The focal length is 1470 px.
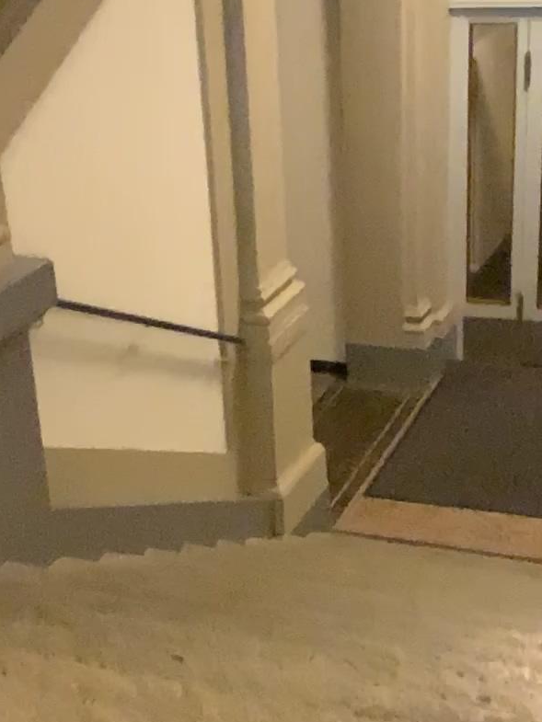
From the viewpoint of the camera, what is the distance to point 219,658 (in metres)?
3.35

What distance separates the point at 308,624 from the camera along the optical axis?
3971 millimetres

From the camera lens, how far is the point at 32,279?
4.51m

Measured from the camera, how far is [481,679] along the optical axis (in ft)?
11.3
